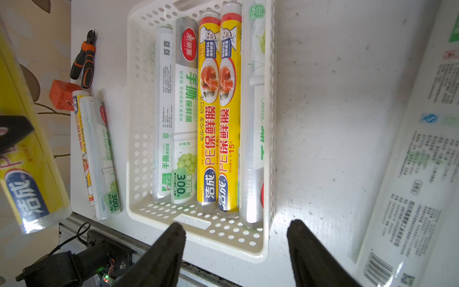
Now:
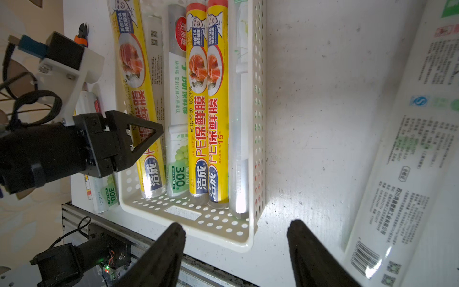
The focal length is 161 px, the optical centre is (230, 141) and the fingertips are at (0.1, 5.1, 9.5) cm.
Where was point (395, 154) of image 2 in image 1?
[406, 168]
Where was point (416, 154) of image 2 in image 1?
[428, 169]
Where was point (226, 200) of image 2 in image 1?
[236, 209]
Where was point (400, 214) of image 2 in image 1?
[413, 227]
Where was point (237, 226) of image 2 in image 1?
[249, 236]
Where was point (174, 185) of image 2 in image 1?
[175, 192]
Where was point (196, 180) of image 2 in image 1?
[205, 188]
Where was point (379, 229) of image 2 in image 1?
[392, 241]
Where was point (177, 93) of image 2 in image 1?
[180, 102]
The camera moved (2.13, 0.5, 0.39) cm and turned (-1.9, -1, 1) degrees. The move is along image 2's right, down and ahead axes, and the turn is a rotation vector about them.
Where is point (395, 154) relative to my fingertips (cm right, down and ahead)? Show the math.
In image 1: (406, 168)
Lens distortion: small
Without the rotation = (406, 168) rotated by (1.9, 1, -1) degrees = (412, 160)
Parallax in x = 412 − 395 = 17 px
Pixels from centre = 412 − 230 = 182 px
Depth = (focal length × move right − pixels from centre × move ahead) ÷ parallax = (161 × 2.13 − 182 × 0.39) ÷ 17 = (342.93 − 70.98) ÷ 17 = 271.95 ÷ 17 = 16.0 cm
Right of the camera = (x − centre x) × depth ÷ focal length = (395 − 230) × 16.0 ÷ 161 = 16.4 cm
Down from the camera = (y − centre y) × depth ÷ focal length = (154 − 141) × 16.0 ÷ 161 = 1.3 cm
From the fingertips = (right, down, depth) − fingertips = (16.4, 1.3, 16.0) − (0.1, 5.1, 9.5) = (16.3, -3.8, 6.5) cm
Between the fingers? no
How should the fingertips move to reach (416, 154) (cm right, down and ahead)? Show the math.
In image 1: (428, 169)
Lens distortion: small
Without the rotation = (428, 169) rotated by (1.9, 1, -1) degrees = (435, 161)
Parallax in x = 435 − 416 = 19 px
Pixels from centre = 435 − 230 = 205 px
Depth = (focal length × move right − pixels from centre × move ahead) ÷ parallax = (161 × 2.13 − 205 × 0.39) ÷ 19 = (342.93 − 79.95) ÷ 19 = 262.98 ÷ 19 = 13.8 cm
Right of the camera = (x − centre x) × depth ÷ focal length = (416 − 230) × 13.8 ÷ 161 = 15.9 cm
Down from the camera = (y − centre y) × depth ÷ focal length = (154 − 141) × 13.8 ÷ 161 = 1.1 cm
From the fingertips = (right, down, depth) − fingertips = (15.9, 1.1, 13.8) − (0.1, 5.1, 9.5) = (15.8, -4.0, 4.3) cm
Between the fingers? no
